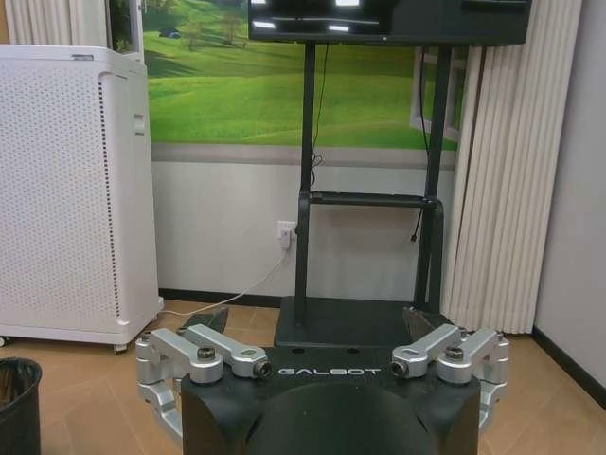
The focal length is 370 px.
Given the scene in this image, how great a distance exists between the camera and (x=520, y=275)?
4.930 feet

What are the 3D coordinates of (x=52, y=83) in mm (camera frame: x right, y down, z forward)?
(-764, -454, 1140)

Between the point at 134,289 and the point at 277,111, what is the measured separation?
0.93 m

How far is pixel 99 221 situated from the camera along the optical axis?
4.040ft

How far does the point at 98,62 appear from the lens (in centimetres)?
111.9

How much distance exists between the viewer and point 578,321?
4.299 ft

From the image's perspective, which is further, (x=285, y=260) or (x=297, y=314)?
(x=285, y=260)

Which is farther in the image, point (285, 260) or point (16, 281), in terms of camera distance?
point (285, 260)

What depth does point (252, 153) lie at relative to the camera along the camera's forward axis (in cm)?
165.3

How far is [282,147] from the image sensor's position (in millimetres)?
1635

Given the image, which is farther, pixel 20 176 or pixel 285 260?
pixel 285 260

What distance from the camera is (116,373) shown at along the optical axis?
1.26 metres

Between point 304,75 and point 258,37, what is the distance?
0.755ft

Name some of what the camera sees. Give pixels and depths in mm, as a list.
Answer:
- black TV (388, 21): 1261 mm

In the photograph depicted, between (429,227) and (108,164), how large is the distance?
4.022 feet

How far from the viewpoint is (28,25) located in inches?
57.79

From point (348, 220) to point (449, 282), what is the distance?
50.0 cm

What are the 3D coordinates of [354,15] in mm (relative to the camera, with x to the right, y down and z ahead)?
(194, -736, 1262)
